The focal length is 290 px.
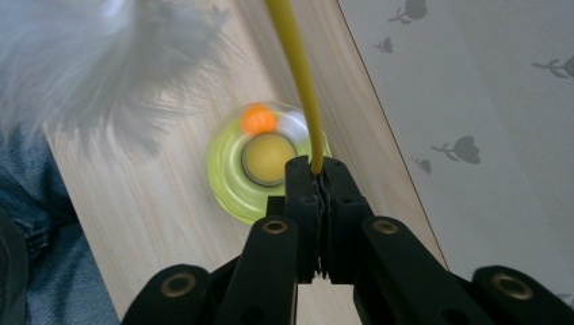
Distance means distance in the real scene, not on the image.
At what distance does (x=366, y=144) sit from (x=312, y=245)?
0.192m

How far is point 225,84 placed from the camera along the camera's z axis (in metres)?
0.252

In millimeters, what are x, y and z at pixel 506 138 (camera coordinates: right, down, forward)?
(117, -13, 154)

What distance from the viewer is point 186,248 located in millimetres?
235

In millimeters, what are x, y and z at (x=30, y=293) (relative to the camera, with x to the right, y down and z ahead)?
(-213, 109, 244)

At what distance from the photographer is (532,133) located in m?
0.140

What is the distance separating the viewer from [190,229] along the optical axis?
237 millimetres

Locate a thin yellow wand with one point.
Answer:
[298,75]

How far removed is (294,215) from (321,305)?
0.630 feet

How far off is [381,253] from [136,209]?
220mm

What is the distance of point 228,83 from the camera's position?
25.2cm

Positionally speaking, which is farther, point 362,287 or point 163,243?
point 163,243

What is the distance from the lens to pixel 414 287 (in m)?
0.054

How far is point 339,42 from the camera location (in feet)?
0.880

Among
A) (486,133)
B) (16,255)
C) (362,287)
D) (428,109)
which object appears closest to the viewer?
(362,287)

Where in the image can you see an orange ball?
(255,121)

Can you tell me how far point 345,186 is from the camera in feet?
0.296

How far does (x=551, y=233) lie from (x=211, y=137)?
0.228 metres

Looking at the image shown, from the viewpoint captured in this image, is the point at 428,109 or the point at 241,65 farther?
the point at 241,65
